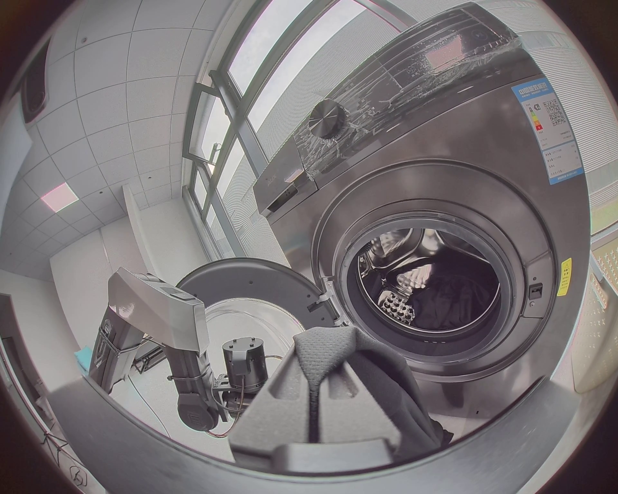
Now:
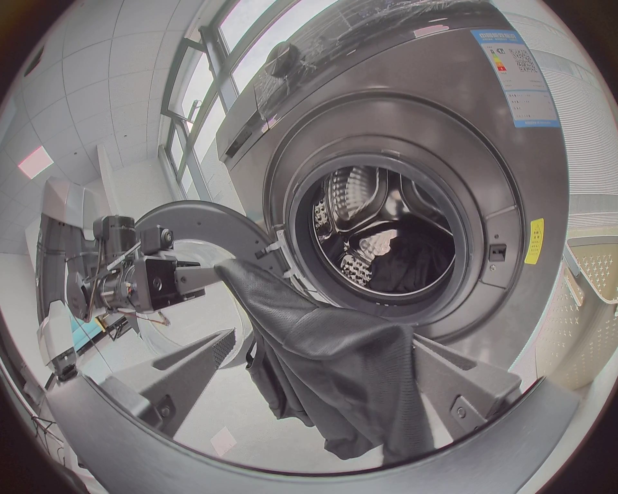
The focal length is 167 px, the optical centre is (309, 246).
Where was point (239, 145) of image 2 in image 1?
[283, 201]
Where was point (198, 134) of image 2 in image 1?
[220, 175]
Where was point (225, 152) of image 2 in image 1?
[267, 207]
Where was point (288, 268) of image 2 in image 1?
[337, 316]
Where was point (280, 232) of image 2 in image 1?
[329, 282]
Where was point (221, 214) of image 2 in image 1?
[272, 271]
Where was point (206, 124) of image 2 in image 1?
[227, 165]
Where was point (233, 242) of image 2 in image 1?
[285, 297]
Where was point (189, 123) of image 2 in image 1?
[211, 166]
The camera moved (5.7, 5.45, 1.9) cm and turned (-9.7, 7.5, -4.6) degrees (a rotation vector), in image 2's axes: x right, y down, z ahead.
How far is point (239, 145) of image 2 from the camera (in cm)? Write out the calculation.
In image 1: (283, 201)
Lens distortion: too large to triangulate
Depth ~ 30.9 cm
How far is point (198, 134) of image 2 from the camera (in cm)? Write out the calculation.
In image 1: (220, 175)
Lens distortion: too large to triangulate
Depth ~ 174.5 cm
